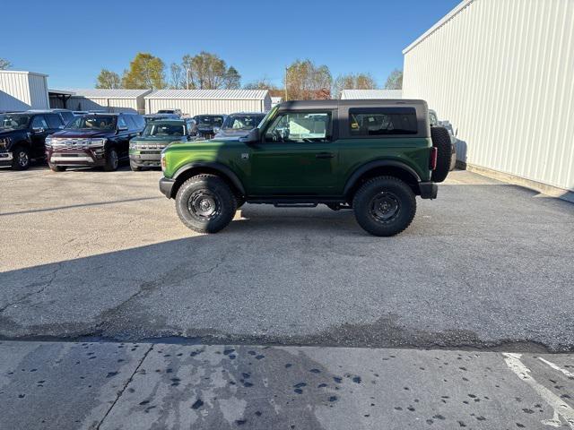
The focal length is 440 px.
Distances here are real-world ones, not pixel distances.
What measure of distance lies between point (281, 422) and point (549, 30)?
11.4 meters

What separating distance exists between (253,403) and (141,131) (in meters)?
14.6

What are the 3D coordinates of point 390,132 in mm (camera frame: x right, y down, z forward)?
(1518, -1215, 6457)

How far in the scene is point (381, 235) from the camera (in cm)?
659

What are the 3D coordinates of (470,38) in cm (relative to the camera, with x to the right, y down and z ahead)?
(611, -587, 1469)

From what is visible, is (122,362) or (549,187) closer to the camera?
(122,362)

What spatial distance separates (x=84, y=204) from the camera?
29.7ft

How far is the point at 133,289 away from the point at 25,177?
10269 mm

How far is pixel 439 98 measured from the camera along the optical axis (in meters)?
18.2

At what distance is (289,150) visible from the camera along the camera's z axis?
6.48m

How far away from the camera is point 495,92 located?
1298cm

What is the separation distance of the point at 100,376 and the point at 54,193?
836 centimetres

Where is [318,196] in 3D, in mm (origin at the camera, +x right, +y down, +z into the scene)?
(479, -277, 6629)

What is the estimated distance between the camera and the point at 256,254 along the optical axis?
19.1 feet

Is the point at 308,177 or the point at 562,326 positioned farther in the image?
the point at 308,177

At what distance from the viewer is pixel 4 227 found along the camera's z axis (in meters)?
7.20

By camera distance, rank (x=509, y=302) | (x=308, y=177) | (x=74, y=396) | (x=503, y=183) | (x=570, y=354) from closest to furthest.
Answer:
(x=74, y=396)
(x=570, y=354)
(x=509, y=302)
(x=308, y=177)
(x=503, y=183)

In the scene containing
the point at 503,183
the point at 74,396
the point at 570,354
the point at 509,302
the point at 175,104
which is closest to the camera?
the point at 74,396

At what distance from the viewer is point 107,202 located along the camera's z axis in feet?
30.7

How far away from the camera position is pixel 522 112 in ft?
37.4

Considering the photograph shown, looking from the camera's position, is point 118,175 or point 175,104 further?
point 175,104

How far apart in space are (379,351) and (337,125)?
3.86 meters

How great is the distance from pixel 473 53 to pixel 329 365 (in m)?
14.2
